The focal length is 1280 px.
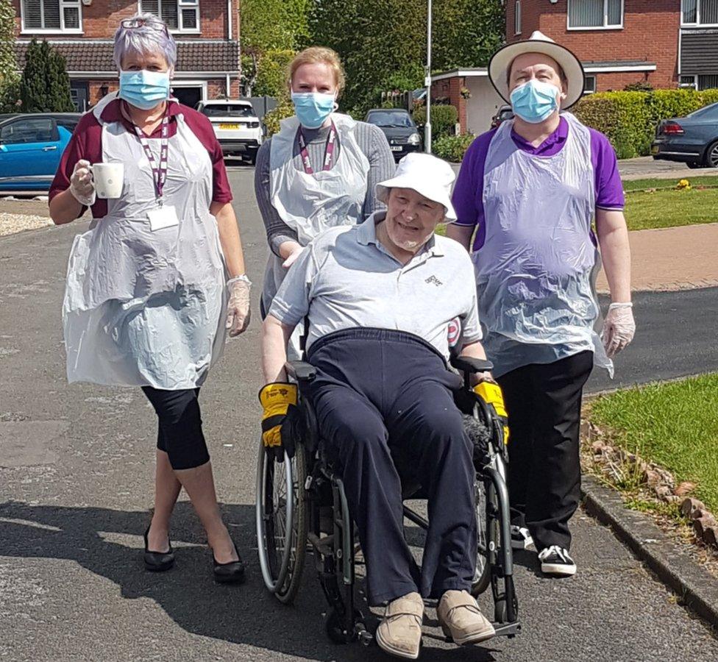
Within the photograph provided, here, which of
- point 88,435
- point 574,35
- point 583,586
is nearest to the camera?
point 583,586

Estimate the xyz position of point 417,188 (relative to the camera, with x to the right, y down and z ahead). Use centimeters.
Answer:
(21, -52, 464)

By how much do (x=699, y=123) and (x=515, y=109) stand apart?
24840mm

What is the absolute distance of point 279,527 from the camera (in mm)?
4973

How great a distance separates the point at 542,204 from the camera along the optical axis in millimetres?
5023

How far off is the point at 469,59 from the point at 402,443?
2452 inches

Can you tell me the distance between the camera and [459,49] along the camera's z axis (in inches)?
2493

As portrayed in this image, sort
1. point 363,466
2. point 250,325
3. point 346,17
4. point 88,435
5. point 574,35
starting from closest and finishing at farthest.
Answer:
point 363,466
point 88,435
point 250,325
point 574,35
point 346,17

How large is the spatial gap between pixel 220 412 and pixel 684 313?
15.6 feet

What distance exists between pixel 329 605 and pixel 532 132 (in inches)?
79.9

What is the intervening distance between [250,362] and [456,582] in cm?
554

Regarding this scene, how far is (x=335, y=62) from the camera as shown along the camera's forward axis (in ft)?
17.8

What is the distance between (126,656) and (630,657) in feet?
5.54

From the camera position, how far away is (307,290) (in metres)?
4.84

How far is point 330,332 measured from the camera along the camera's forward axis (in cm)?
471

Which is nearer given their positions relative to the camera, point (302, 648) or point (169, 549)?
point (302, 648)

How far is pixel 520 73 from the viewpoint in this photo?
203 inches

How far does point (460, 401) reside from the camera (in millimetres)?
4836

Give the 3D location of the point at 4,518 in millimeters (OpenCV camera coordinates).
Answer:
(-1628, 862, 5883)

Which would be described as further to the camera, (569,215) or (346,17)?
(346,17)

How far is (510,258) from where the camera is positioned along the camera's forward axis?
5070 millimetres

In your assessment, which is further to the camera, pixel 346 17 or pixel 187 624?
pixel 346 17

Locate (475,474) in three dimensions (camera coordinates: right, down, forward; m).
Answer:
(0.40, 0.49, 4.42)
